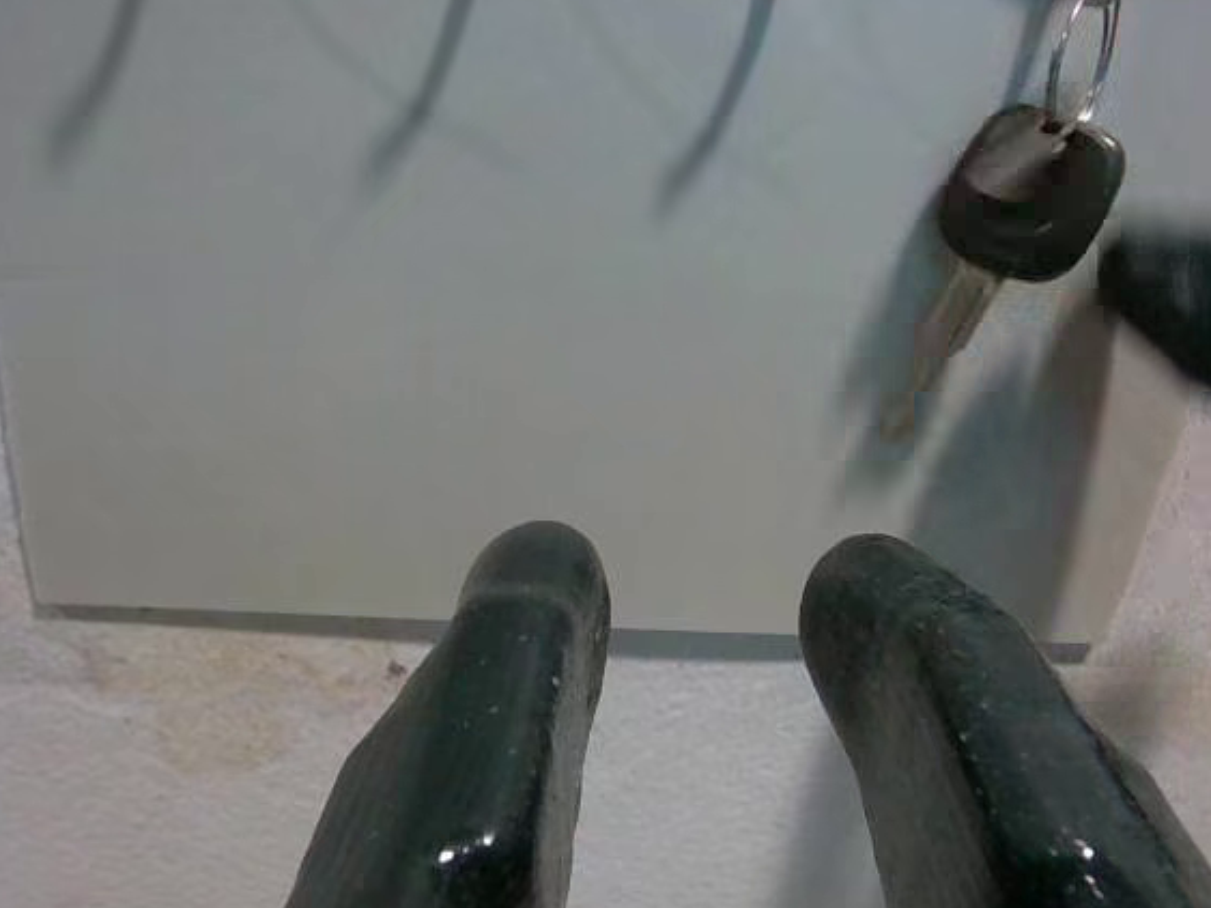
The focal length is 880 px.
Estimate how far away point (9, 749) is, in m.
0.221
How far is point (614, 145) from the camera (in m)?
0.175
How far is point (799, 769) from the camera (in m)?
0.249
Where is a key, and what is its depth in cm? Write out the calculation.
Pixel: (1022, 203)
Endpoints: (891, 437), (1070, 123)
Size in the image = √((1070 − 891)² + (437 − 123)²) = 361 px
Real size ≈ 7.5 cm
Distance from the camera = focal length × real size / size in the image = 880 × 7.5 / 361 = 18.3 cm
